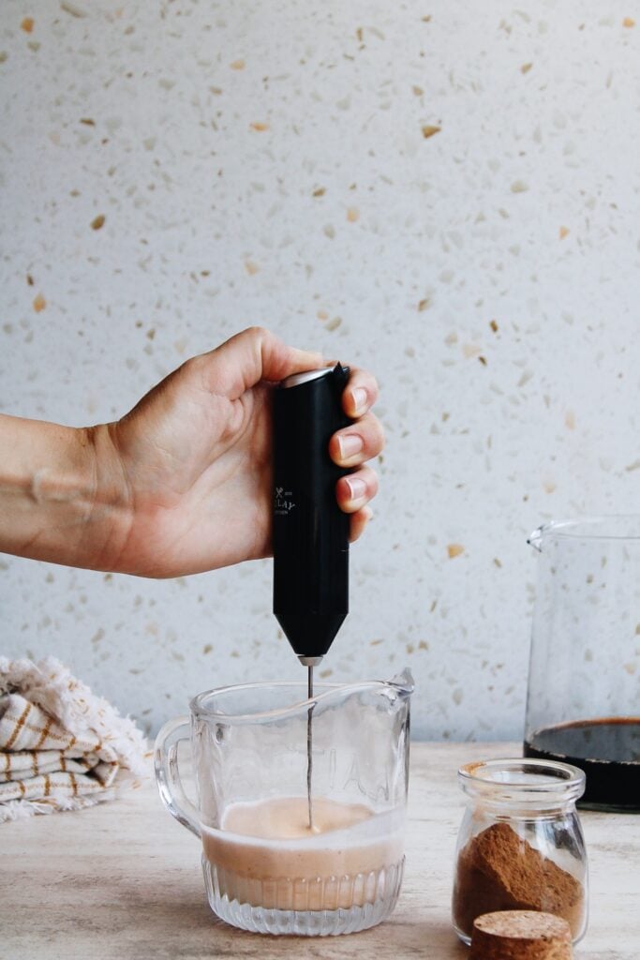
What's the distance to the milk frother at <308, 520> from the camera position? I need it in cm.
The range from the camera to the milk frother at <308, 520> is 71 centimetres.
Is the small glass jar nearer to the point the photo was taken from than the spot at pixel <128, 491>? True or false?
True
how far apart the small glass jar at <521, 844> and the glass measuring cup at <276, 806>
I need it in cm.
The glass measuring cup at <276, 806> lies at a distance from the small glass jar at <521, 844> of about 10 centimetres.
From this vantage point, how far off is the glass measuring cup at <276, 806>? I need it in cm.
Measured from the camera, the glass measuring cup at <276, 806> is 68 centimetres away.
